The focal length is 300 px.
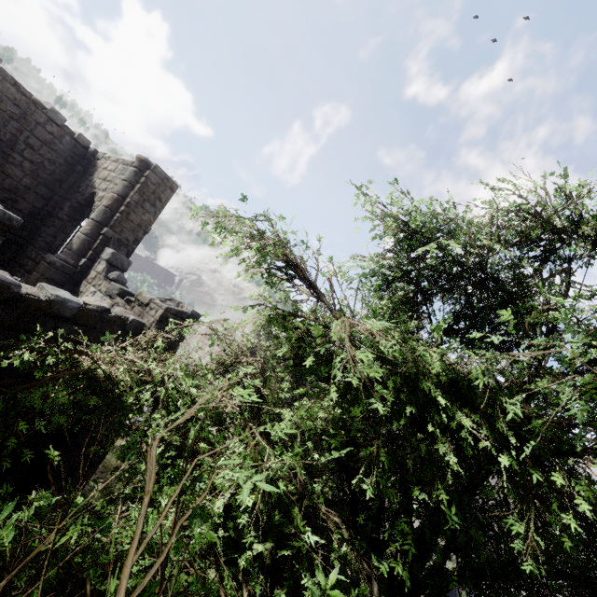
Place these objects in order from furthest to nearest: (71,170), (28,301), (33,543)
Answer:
(71,170) > (28,301) > (33,543)

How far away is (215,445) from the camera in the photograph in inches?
159

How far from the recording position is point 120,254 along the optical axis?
1121 cm

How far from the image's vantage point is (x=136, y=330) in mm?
8180

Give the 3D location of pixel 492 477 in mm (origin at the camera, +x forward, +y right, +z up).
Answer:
(2771, 1806, -1659)

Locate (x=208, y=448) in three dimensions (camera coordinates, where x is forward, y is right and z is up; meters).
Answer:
(3.89, -1.17, -1.95)

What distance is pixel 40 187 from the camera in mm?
12734

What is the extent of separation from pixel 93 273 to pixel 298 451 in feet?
38.1

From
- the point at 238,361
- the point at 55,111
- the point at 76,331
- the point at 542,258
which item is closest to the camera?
the point at 542,258

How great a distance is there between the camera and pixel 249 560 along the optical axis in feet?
9.68

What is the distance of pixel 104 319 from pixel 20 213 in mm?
9454

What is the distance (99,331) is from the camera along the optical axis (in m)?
7.42

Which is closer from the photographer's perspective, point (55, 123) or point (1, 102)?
point (1, 102)

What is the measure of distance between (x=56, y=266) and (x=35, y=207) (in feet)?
16.6

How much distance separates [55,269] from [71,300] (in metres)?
4.78

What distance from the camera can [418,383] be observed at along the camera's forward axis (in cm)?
269

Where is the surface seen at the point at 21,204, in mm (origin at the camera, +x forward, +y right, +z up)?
(12445, -11531, 3909)

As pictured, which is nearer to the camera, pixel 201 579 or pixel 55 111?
pixel 201 579

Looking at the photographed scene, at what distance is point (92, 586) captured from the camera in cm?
154

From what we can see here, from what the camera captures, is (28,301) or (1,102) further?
(1,102)

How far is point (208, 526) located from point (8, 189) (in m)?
16.5

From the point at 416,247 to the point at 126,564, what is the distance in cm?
376

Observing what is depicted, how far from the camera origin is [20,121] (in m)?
11.5
